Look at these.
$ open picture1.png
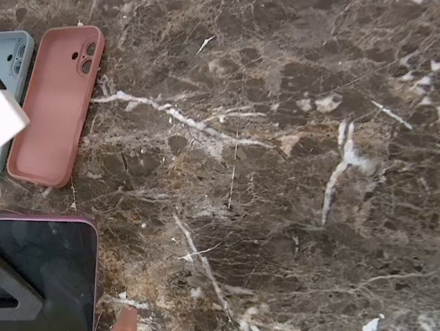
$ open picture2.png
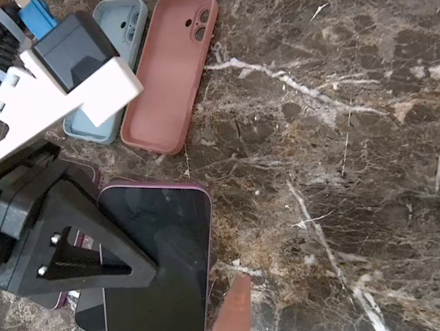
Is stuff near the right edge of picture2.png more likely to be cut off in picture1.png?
no
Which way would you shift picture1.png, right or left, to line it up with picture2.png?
right
